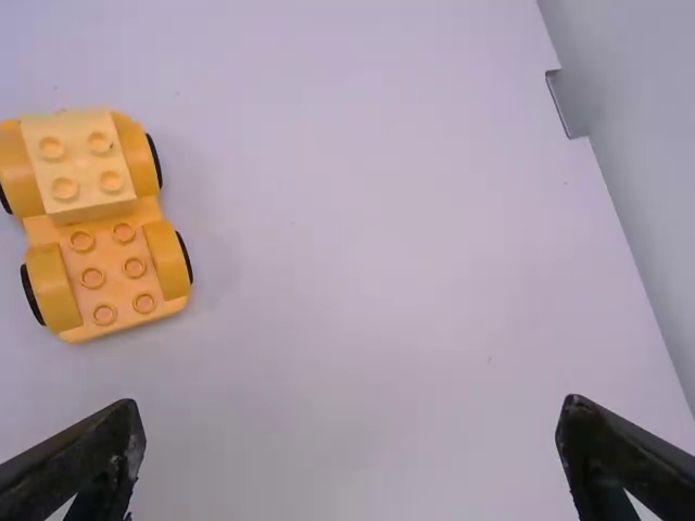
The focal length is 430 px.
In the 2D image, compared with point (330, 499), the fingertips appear higher.
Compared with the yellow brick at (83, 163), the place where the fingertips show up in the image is lower.
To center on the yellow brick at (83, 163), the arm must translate left.
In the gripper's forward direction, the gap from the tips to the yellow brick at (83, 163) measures 0.09 m.
